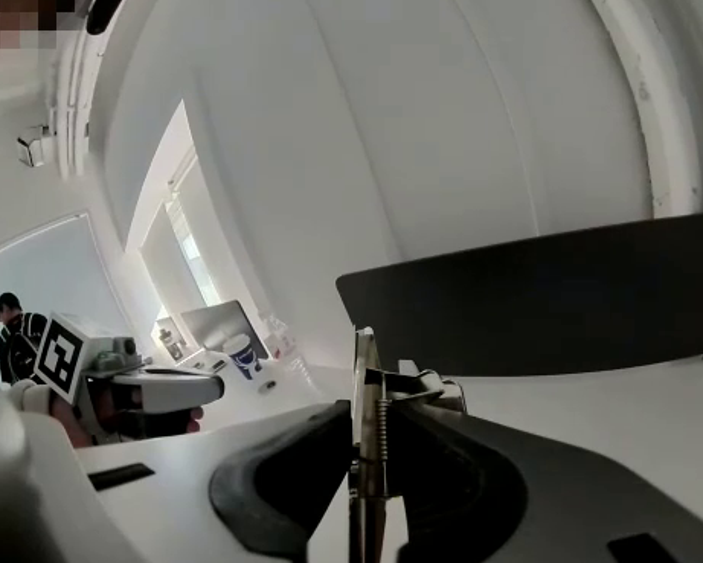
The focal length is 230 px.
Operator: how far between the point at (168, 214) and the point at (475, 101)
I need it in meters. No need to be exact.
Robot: 1.96
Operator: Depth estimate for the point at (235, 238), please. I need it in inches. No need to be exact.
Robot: 29
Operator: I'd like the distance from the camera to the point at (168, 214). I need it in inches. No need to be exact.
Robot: 57
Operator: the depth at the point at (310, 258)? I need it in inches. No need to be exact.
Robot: 24
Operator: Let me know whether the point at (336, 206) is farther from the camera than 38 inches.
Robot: no
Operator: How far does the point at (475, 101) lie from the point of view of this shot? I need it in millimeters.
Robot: 300
